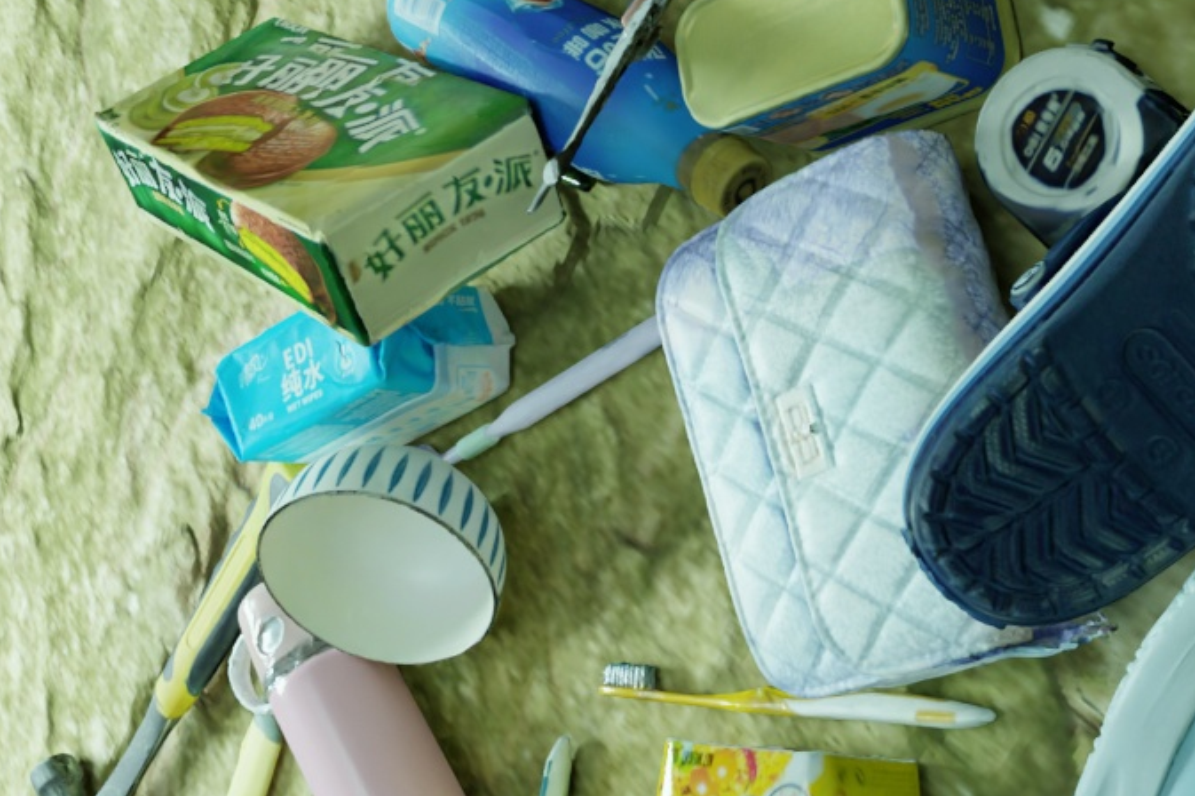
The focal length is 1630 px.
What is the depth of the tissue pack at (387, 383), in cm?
78.8
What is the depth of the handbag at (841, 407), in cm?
61.2
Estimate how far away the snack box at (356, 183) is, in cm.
75.9
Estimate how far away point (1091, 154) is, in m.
0.564
